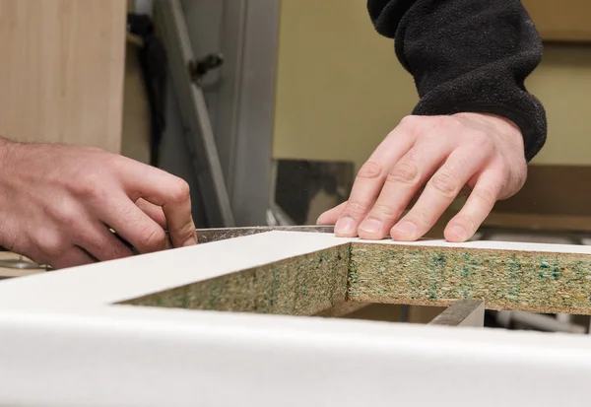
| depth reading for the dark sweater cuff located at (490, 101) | 0.835 meters |
